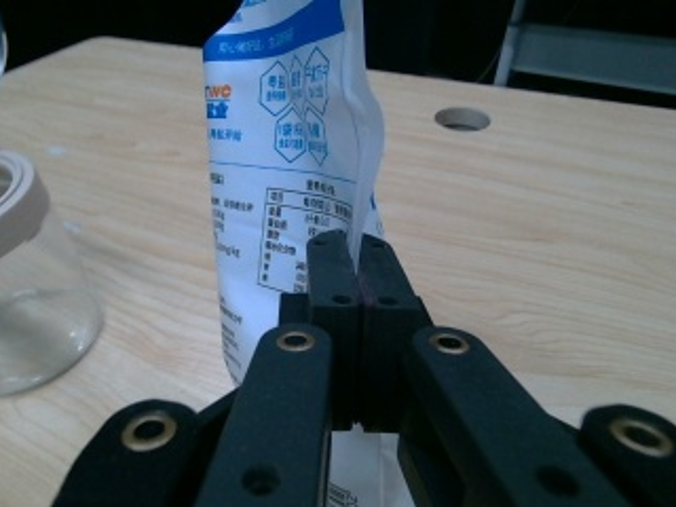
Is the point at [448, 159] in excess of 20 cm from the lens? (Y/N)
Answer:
Y.
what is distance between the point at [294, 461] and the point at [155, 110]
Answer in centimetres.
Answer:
Approx. 47.0 cm.
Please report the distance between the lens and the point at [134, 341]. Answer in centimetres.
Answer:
Approx. 23.8 cm.
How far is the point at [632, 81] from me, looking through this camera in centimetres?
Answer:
Approx. 138.5 cm.
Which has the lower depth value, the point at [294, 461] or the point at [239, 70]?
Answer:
The point at [294, 461].
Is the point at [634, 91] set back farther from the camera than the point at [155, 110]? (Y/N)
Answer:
Y.
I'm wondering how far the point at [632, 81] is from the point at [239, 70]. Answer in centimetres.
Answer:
Approx. 160.7 cm.
